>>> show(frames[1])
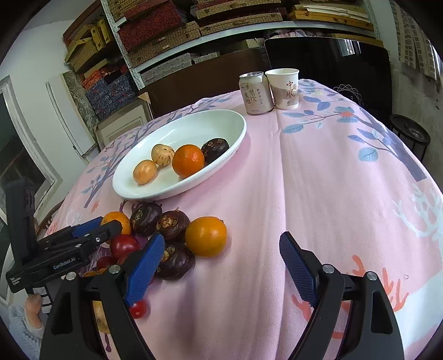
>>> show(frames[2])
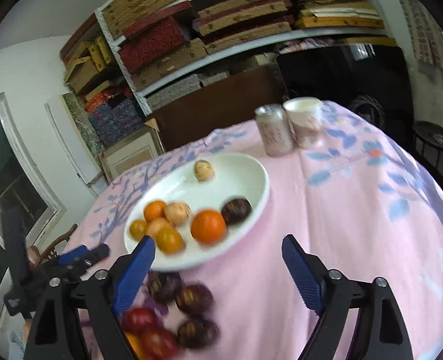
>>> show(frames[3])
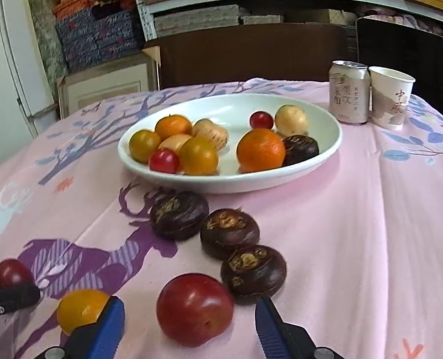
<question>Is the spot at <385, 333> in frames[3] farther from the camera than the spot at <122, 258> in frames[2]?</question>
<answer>yes</answer>
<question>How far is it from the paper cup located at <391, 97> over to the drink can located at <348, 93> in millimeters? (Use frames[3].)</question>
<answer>64 mm</answer>
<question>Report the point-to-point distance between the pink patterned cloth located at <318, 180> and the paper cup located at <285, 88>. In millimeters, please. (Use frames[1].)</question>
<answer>222 mm</answer>
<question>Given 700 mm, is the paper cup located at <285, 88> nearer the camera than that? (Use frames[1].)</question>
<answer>yes</answer>
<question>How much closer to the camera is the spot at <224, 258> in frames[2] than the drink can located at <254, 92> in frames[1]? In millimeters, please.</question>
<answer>94 mm</answer>
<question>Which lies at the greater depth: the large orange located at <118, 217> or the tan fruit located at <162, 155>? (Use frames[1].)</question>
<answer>the tan fruit</answer>
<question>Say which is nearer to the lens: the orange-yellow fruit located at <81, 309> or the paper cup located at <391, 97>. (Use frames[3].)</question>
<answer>the orange-yellow fruit</answer>
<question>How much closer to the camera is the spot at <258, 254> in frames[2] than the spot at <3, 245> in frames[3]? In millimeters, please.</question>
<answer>30 mm</answer>
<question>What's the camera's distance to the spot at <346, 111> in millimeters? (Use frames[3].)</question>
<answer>372 mm</answer>
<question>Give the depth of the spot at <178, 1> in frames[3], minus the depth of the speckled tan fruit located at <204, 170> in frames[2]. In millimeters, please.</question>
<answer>694 mm</answer>
